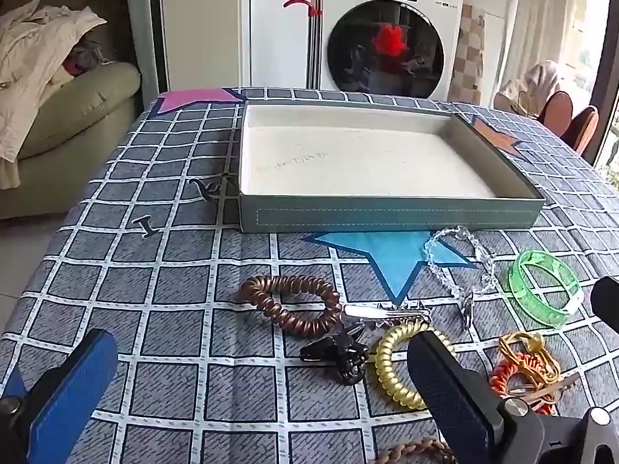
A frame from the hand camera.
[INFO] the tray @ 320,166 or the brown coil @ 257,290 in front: The brown coil
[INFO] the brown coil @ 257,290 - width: 5.0 centimeters
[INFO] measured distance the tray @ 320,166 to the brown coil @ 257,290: 17.6 centimeters
